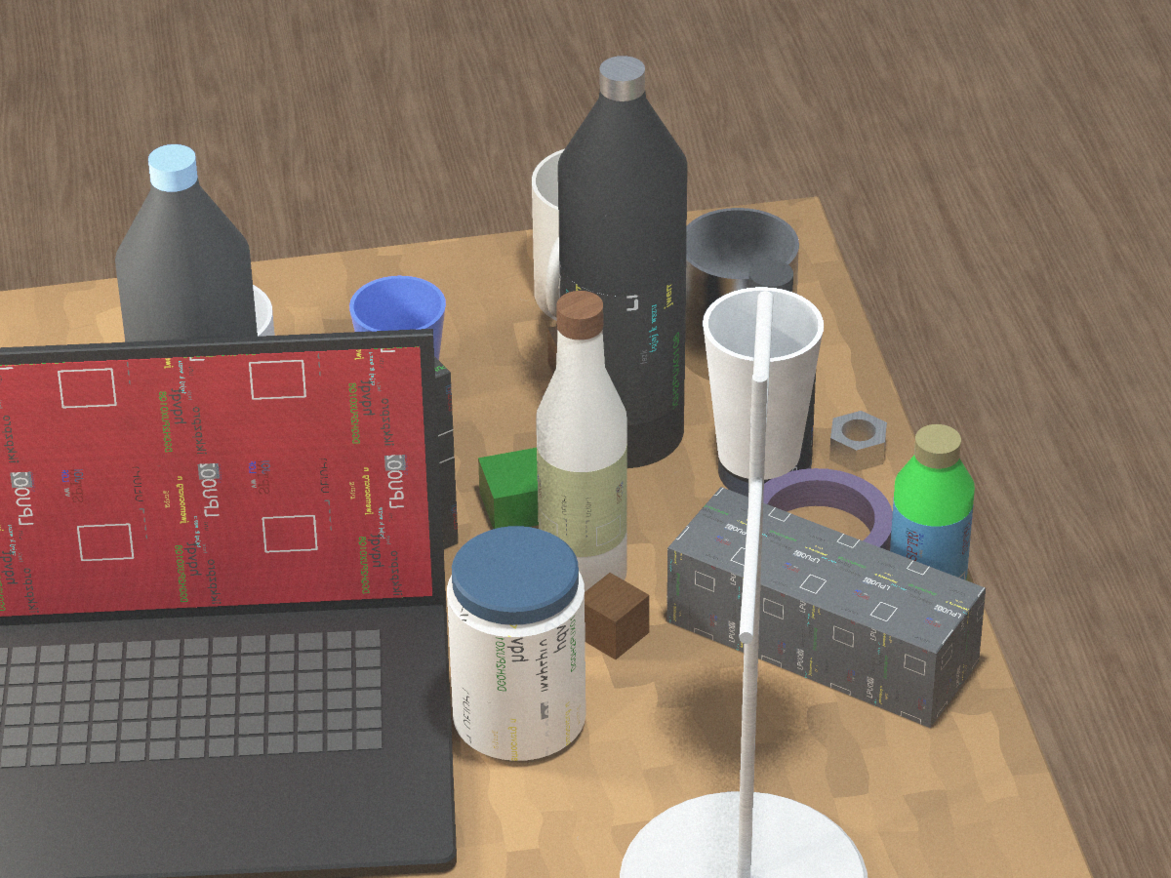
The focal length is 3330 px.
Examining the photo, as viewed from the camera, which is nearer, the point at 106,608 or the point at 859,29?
the point at 106,608

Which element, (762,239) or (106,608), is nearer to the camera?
(106,608)

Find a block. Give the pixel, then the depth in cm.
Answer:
[615,616], 219.9 cm

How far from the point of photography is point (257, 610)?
7.335ft

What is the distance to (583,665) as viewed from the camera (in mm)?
2129

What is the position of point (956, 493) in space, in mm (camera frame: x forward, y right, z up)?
(2191, 245, -36)

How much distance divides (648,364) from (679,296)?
0.05 m

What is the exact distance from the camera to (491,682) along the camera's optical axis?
209.7 centimetres

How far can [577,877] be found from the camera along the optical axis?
2.07m

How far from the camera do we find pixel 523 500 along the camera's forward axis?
90.69 inches

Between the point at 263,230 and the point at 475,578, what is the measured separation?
72.72 inches

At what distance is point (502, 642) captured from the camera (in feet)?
6.80

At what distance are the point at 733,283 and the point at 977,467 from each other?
1.21 m

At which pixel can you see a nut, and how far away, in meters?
[858, 441], 2.356 meters

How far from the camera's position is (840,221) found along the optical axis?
12.712 feet

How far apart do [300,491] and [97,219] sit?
1.77 meters

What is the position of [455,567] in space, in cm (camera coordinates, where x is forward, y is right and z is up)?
(208.8, -8.2, -8.1)

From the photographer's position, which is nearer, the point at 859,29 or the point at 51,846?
the point at 51,846

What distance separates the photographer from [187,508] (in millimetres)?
2186
